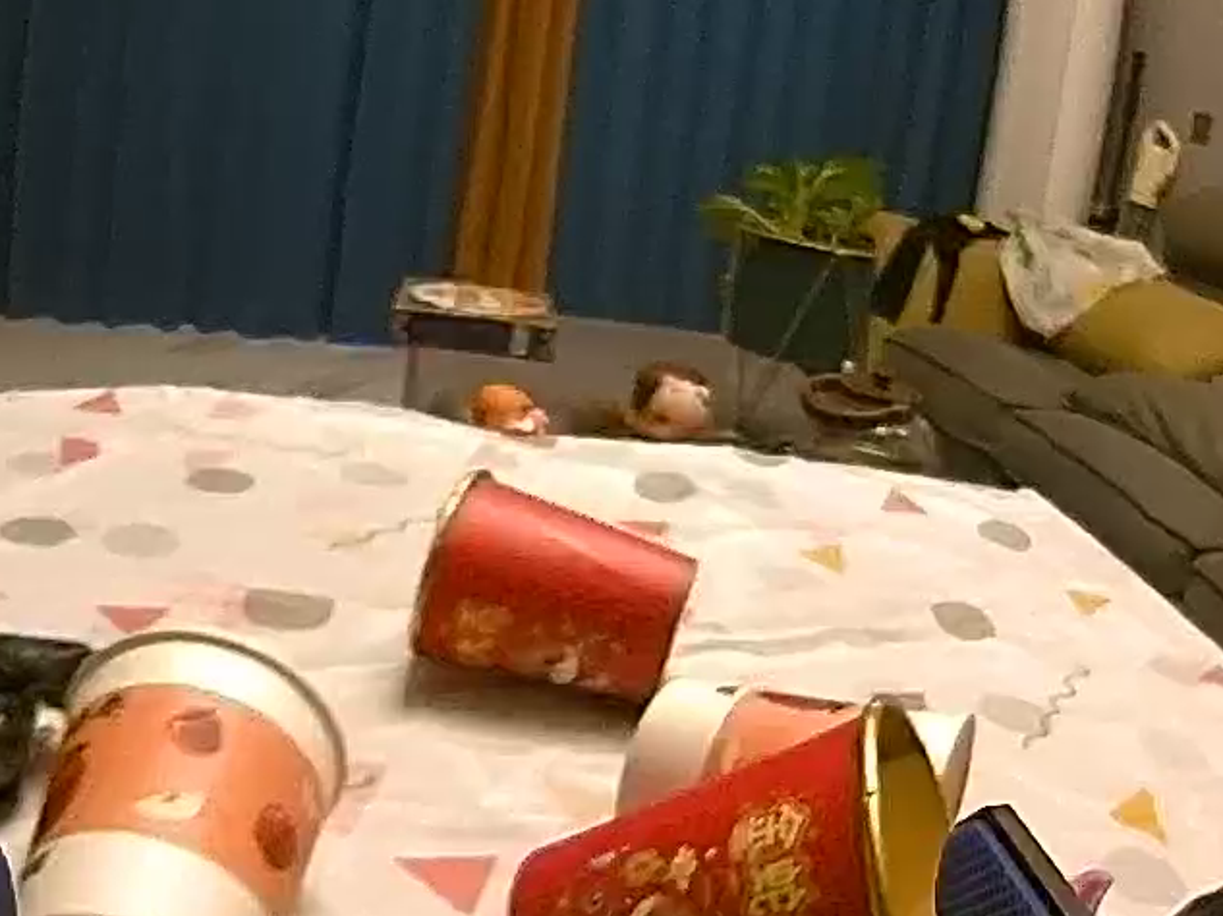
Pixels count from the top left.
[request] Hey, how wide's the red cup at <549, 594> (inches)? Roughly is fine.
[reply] 2 in
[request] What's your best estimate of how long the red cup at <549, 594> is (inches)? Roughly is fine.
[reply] 3 in
